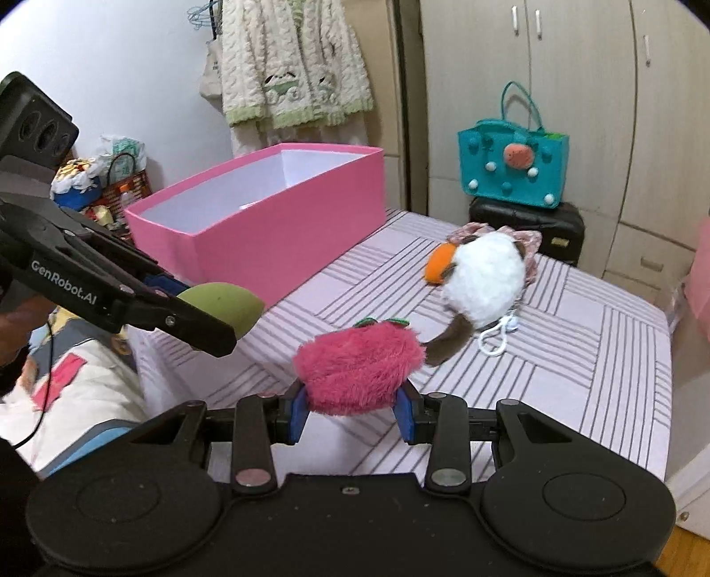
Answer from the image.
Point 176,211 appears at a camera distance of 0.395m.
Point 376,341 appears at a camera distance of 0.133m.
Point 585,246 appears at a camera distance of 0.912m.
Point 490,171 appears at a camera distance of 0.810m.
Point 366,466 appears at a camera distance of 0.195m.
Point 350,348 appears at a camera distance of 0.133m.
